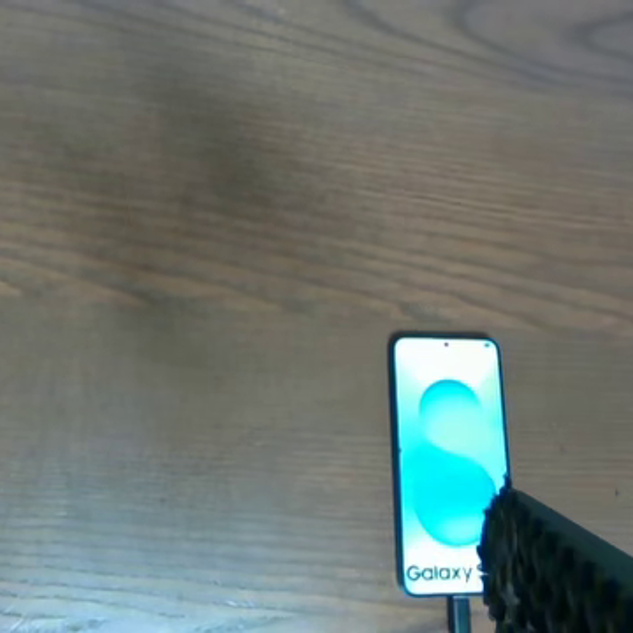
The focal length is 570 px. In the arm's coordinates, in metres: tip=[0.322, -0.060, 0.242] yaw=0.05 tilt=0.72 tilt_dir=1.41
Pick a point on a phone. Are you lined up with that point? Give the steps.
Phone: pixel (445, 466)
Spot straight below the gripper: (162, 475)
Gap right in the image ≈ 0.173 m
Gap up in the image ≈ 0.005 m
Image right, in the arm's axes = (cos(yaw), sin(yaw)) = (cos(0.05), sin(0.05)) = (0.999, 0.050)
Image up, in the arm's axes = (-sin(yaw), cos(yaw)) = (-0.050, 0.999)
Move = gap right · image right + gap up · image up = 0.173 · (0.999, 0.050) + 0.005 · (-0.050, 0.999) = (0.173, 0.014) m
New position = tip + move = (0.322, -0.060) + (0.173, 0.014) = (0.495, -0.046) m
Length of the move = √(0.173² + 0.014²) = 0.174 m
Lined up (within 0.02 m)? 0.174 ≥ 0.02, so no
